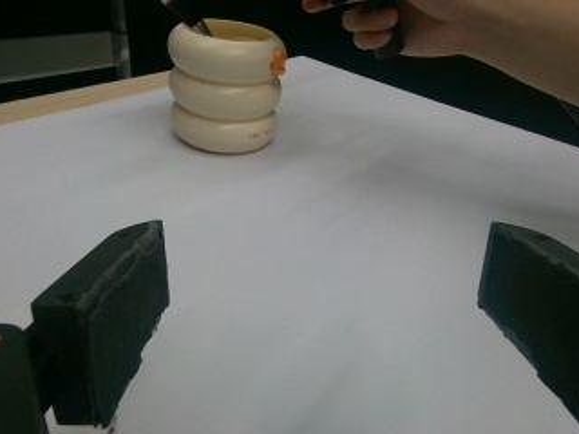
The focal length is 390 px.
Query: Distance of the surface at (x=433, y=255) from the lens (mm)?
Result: approx. 293 millimeters
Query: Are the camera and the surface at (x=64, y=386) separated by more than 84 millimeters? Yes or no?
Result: no
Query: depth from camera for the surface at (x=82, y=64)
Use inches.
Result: approx. 65.0 inches
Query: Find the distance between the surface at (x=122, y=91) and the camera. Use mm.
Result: approx. 508 millimeters
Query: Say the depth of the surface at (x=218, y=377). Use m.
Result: approx. 0.192 meters
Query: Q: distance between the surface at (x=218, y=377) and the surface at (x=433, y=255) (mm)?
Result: approx. 182 millimeters
